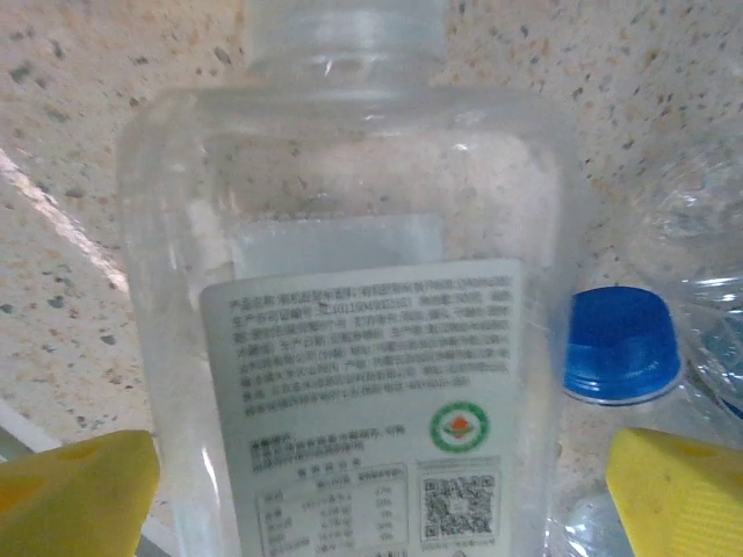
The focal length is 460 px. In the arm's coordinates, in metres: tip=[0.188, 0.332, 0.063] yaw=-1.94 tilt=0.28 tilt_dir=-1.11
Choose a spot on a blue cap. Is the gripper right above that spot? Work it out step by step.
Blue cap: pixel (621, 345)
Going straight down, the gripper lands at: (347, 352)
Offset right in the picture: about 0.059 m
Offset up in the picture: about 0.016 m
Picture right, in the arm's axes = (cos(yaw), sin(yaw)) = (cos(-1.94), sin(-1.94)) = (-0.361, -0.933)
Picture up, in the arm's axes = (-sin(yaw), cos(yaw)) = (0.933, -0.361)
Move = offset right * picture right + offset up * picture up = 0.059 * (-0.361, -0.933) + 0.016 * (0.933, -0.361) = (-0.006, -0.061) m
New position = tip + move = (0.188, 0.332) + (-0.006, -0.061) = (0.182, 0.271) m
Distance to move = sqrt((-0.006)^2 + (-0.061)^2) = 0.061 m
Lined up (within 0.02 m)? 0.061 >= 0.02, so no
